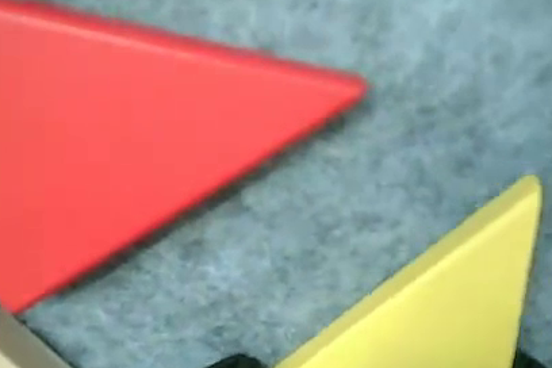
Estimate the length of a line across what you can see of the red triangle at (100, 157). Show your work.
Actual size ≈ 3.9 cm
Endpoints: (73, 279), (130, 25)
Size in pixels = √((130 - 73)² + (279 - 25)²) = 260 px
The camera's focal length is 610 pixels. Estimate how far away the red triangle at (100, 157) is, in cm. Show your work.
Depth = focal length × actual size / size in pixels = 610 × 3.9 / 260 = 9.2 cm
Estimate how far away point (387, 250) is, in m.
0.105
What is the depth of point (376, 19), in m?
0.087
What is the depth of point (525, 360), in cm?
11.1
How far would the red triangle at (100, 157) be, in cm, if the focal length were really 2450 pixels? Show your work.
Depth = focal length × actual size / size in pixels = 2450 × 3.9 / 260 = 36.8 cm
